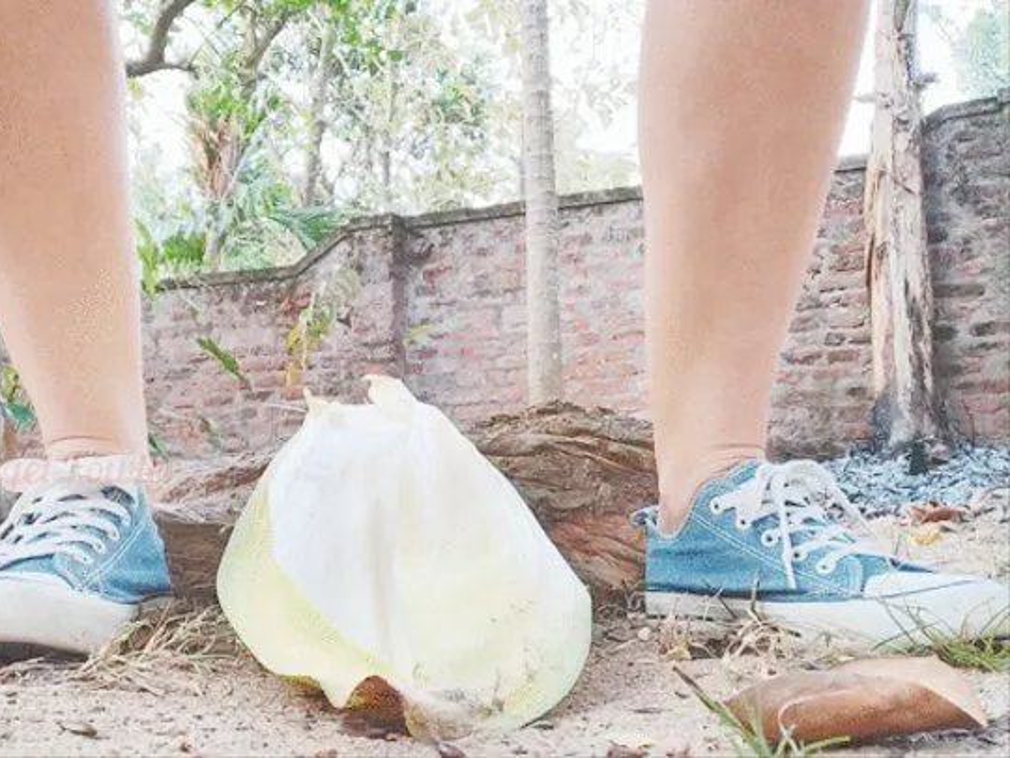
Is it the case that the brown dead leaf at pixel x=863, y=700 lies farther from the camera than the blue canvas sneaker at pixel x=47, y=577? No.
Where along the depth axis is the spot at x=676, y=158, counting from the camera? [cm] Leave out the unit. 124.0
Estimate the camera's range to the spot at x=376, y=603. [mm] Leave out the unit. 1109
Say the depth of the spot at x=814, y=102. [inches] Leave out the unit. 48.1
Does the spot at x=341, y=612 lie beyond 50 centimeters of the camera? Yes.
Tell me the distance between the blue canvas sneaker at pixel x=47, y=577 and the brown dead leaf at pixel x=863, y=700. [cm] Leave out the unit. 52.7
